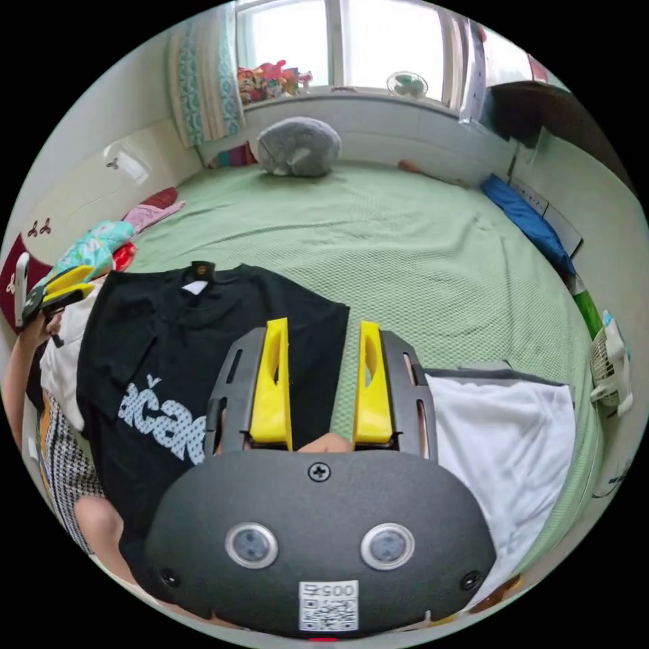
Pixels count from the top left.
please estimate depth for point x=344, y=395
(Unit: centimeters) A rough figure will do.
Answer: I'd say 23 centimeters.
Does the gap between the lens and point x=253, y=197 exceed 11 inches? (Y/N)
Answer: Y.
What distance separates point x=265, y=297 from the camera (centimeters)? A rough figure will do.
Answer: The camera is 31 centimeters from point x=265, y=297.
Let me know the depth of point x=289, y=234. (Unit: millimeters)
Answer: That's 439 millimeters.
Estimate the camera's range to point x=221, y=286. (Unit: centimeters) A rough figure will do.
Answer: About 34 centimeters.
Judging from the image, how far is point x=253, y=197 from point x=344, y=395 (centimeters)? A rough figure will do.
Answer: Close to 80 centimeters.
